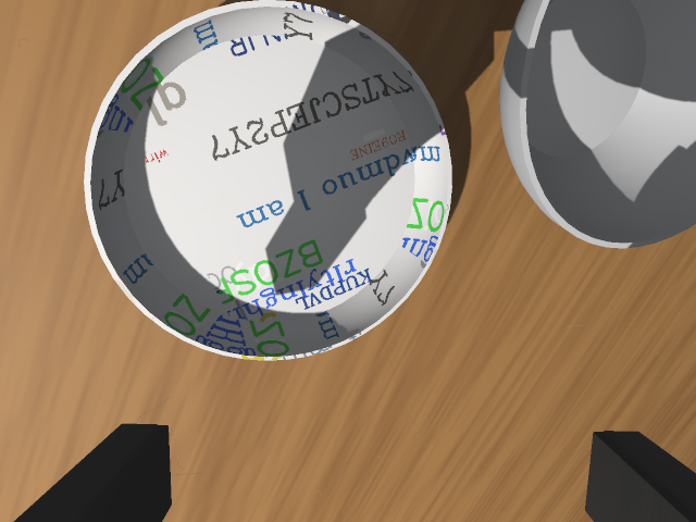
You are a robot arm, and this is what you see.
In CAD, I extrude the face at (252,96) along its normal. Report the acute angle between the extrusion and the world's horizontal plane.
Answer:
90 deg
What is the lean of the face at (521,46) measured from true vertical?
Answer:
10 deg
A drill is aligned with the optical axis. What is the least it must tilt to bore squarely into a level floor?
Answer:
27 deg
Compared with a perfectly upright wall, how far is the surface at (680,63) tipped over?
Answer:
40 deg
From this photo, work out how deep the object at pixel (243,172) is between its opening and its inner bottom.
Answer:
0.6 in
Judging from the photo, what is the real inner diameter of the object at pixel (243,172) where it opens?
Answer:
4.2 in
